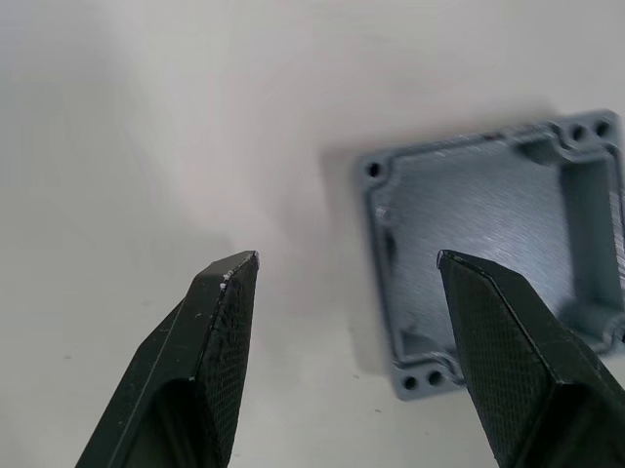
Farther one, the spot at x=423, y=377 or the spot at x=518, y=283?
The spot at x=423, y=377
Measure the straight-line distance from the spot at x=615, y=269 to the spot at x=247, y=312.
11 centimeters
How much distance separates the camera from the spot at x=615, y=269?
12 centimeters
closest to cam between the spot at x=145, y=155 and the spot at x=236, y=255?
The spot at x=236, y=255
Tell me how far it is between the spot at x=145, y=155 and the spot at x=518, y=283.
11 centimeters
